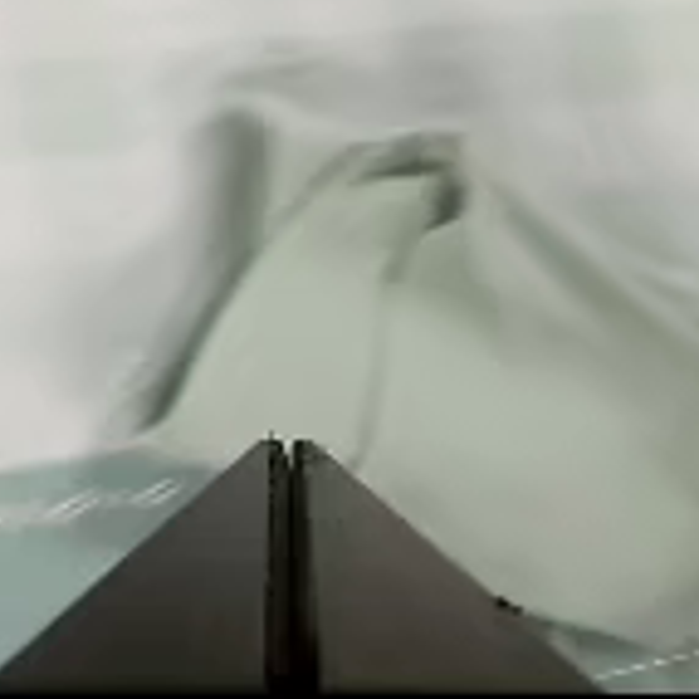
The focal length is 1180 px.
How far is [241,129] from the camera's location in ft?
1.525

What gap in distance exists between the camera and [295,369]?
1.557ft

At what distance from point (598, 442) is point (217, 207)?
19.6cm

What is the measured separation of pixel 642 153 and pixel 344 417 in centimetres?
18.1

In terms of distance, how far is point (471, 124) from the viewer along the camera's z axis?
49.8cm

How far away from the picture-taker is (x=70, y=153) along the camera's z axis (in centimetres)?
44.3

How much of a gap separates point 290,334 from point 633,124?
0.184 meters

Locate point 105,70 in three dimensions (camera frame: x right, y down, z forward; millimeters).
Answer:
(-94, -108, 446)

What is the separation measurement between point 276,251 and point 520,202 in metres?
0.111

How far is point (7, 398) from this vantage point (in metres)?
0.438

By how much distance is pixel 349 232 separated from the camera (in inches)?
18.93

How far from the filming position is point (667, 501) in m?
0.530

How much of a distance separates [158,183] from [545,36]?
183 millimetres

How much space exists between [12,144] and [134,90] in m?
0.051

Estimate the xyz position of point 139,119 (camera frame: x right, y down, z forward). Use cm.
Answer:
(-8.2, -8.9, 45.1)

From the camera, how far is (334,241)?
0.479 meters

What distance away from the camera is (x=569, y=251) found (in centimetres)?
51.4

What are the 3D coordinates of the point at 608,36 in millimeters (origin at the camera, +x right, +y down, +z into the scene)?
(114, -138, 519)
